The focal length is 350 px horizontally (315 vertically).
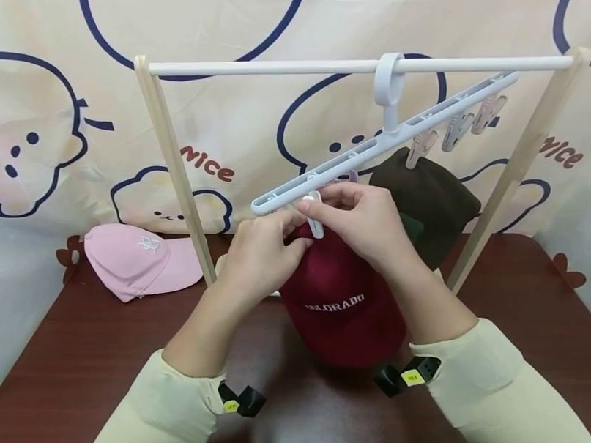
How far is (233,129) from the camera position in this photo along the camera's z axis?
0.569 meters

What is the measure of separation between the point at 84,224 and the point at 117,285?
0.191 meters

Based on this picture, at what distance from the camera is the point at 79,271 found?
2.280ft

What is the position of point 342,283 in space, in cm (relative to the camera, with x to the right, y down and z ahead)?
(5.6, 8.2, 41.6)

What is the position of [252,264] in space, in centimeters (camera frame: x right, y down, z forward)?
(-4.1, 4.6, 33.5)

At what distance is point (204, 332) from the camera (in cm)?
31.7

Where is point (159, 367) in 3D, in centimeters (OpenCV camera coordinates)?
(-12.8, 15.2, 31.6)

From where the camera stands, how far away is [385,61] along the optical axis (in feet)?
1.147

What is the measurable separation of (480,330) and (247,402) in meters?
0.239

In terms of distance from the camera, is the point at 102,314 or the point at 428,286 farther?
the point at 102,314

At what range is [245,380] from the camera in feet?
1.728

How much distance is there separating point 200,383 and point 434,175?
0.394 meters

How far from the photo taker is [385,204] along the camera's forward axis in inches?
14.12

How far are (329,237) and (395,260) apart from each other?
0.092 m

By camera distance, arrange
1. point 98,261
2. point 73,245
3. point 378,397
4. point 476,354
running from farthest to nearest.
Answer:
point 73,245
point 98,261
point 378,397
point 476,354

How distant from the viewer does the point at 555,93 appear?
0.371 m

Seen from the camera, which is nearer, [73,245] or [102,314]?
[102,314]

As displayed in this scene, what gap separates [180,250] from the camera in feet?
2.303

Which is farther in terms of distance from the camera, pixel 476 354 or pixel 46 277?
pixel 46 277

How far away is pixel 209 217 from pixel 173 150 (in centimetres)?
28.0

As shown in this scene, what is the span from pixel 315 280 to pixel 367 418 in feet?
0.856

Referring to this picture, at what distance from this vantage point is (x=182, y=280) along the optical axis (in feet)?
2.226

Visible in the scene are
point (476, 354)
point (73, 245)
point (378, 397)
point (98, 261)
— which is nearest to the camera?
point (476, 354)
